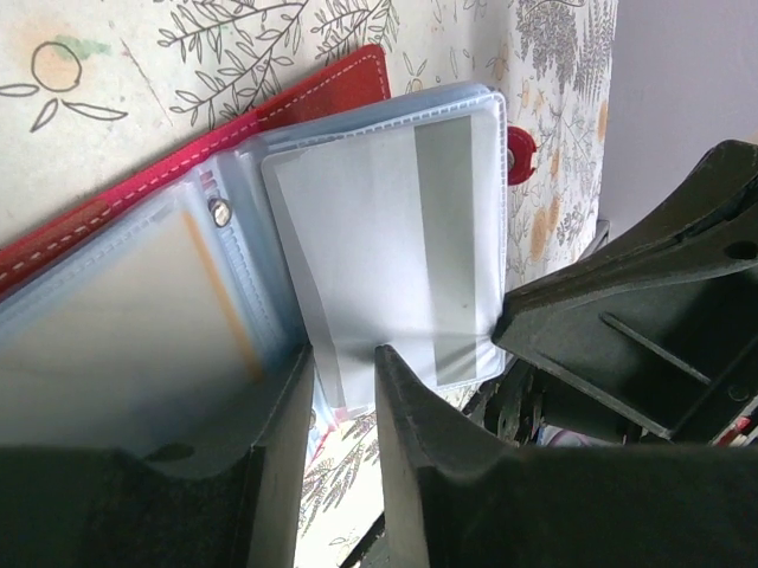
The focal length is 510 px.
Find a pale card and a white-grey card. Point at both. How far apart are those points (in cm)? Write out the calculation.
Pale card: pixel (120, 321), depth ≈ 9.9 cm
White-grey card: pixel (380, 249), depth ≈ 12.9 cm
Gap in the image plane ≈ 5.5 cm
Depth gap = 12.9 - 9.9 = 3.0 cm
Straight-line distance = √(gap in the image plane² + depth gap²) = √(5.5² + 3.0²) = 6.3 cm
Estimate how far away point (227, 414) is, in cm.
9.2
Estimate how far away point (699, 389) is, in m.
0.17
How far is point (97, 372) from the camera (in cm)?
9.7
